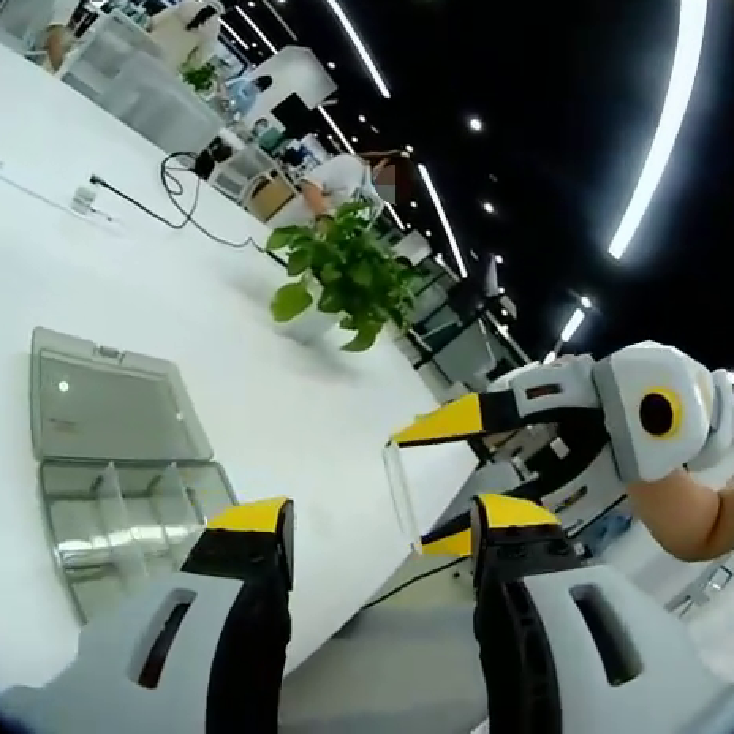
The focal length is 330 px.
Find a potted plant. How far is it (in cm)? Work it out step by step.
Pixel: (356, 282)
Edge pixels: (270, 306), (402, 261)
Apparent span = sqrt((402 - 270)**2 + (306 - 261)**2) = 139 px
True span ~ 29.2 cm
Distance = focal length * true span / apparent span = 330 * 29.2 / 139 = 69.3 cm
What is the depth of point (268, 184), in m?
4.032
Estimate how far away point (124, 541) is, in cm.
15.7
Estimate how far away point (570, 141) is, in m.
2.381
